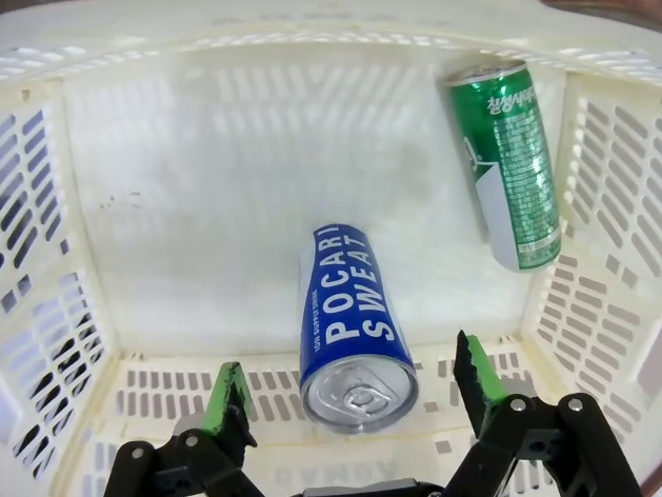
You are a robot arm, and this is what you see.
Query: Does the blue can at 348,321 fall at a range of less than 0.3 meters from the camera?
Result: Yes.
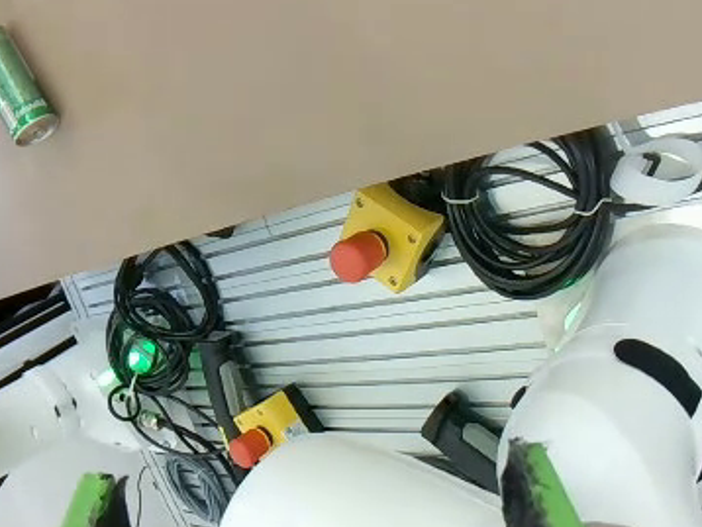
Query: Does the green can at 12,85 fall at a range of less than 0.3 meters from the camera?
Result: No.
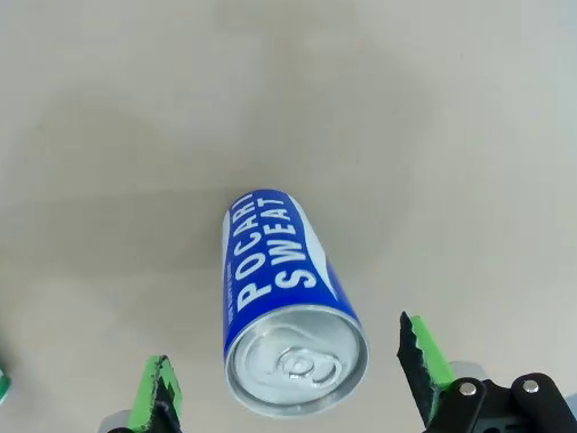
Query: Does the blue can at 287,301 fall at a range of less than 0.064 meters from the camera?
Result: No.
